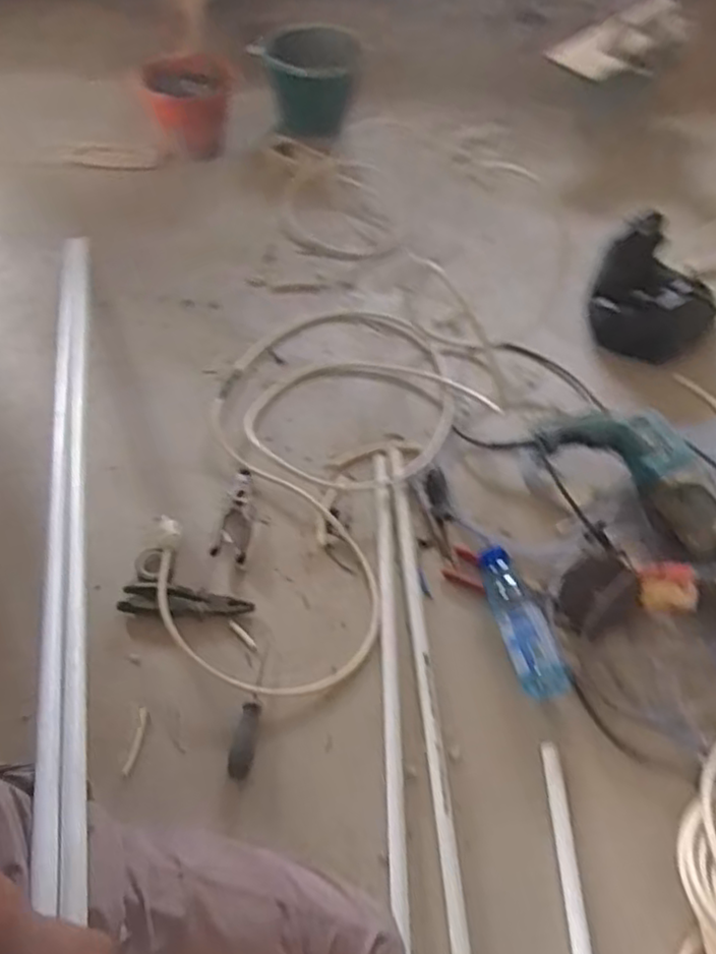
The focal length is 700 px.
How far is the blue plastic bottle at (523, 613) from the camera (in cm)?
96.5
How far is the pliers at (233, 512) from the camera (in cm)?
109.8
